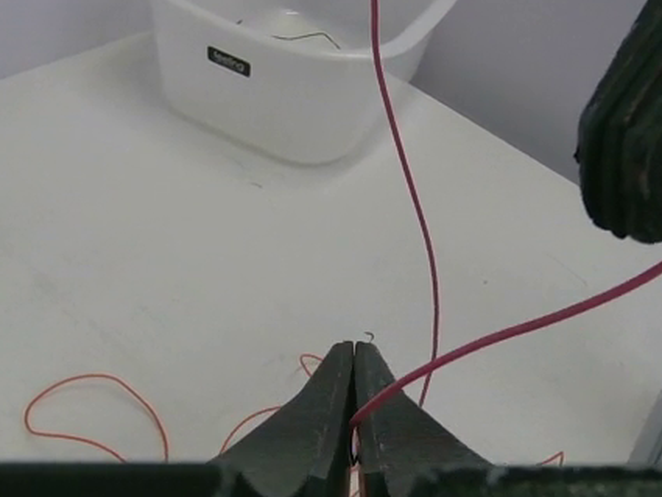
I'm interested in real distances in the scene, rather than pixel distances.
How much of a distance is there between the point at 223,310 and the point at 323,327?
0.083 m

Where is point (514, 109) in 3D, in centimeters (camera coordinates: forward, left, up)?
(79.4, -23.9, 17.9)

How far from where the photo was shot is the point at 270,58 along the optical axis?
1.798 ft

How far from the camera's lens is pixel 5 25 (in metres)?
0.639

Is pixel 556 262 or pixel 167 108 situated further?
pixel 167 108

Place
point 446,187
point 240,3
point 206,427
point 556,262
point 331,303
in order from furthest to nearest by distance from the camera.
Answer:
point 240,3 → point 446,187 → point 556,262 → point 331,303 → point 206,427

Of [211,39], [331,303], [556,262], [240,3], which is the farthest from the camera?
[240,3]

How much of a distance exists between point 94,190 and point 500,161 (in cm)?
44.0

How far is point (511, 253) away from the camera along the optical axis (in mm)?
607

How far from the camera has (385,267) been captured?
0.565m

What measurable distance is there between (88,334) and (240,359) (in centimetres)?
11.7

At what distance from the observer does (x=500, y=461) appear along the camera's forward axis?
446mm

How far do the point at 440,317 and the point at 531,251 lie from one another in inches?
5.73

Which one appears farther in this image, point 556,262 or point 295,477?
point 556,262

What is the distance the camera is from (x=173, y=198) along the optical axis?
1.914 feet

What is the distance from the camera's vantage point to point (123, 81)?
69.4cm

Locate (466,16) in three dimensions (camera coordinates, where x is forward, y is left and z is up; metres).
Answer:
(0.780, -0.172, 0.292)

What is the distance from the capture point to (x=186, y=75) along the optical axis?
24.45 inches

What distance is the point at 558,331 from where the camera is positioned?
546mm

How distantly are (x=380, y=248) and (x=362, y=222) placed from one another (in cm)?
3.7

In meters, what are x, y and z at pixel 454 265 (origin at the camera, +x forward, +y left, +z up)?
(0.582, -0.118, -0.017)

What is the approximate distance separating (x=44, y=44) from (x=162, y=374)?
1.403 ft

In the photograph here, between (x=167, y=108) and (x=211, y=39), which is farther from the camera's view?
(x=167, y=108)
